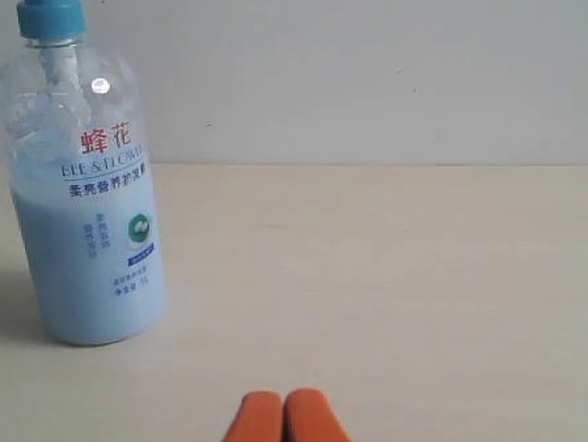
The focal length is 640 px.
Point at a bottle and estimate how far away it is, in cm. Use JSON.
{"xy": [92, 194], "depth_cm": 37.4}
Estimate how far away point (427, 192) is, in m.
0.620
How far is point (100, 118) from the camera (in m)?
0.360
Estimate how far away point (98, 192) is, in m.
0.375
